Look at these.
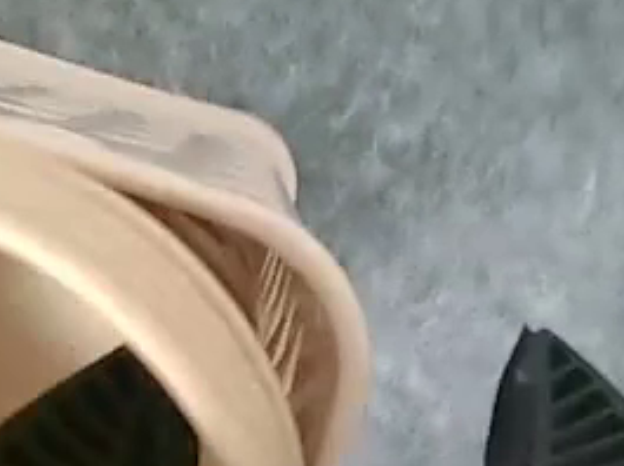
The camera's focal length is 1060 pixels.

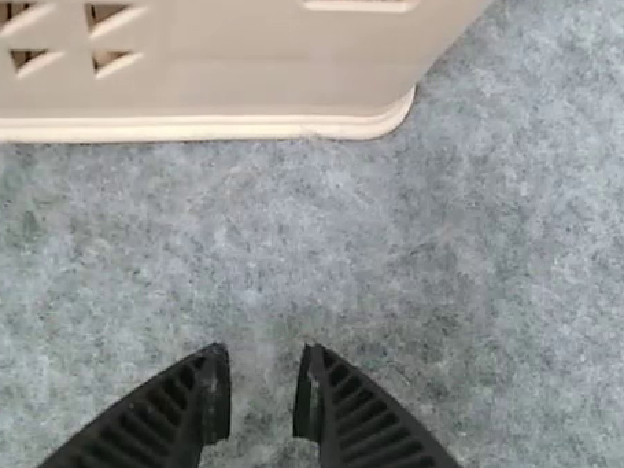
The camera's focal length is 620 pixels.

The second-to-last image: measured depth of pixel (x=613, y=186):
258 millimeters.
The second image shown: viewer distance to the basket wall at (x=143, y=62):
126 millimeters.
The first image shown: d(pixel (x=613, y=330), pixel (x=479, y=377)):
35 millimeters.
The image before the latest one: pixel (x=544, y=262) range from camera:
259 millimeters.
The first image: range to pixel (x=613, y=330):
262 millimeters.
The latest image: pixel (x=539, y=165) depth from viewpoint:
185 millimeters.
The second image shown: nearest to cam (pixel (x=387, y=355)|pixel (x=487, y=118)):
Pixel (x=387, y=355).
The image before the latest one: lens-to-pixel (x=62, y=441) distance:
109 millimeters.
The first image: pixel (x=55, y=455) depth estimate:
106 millimeters.
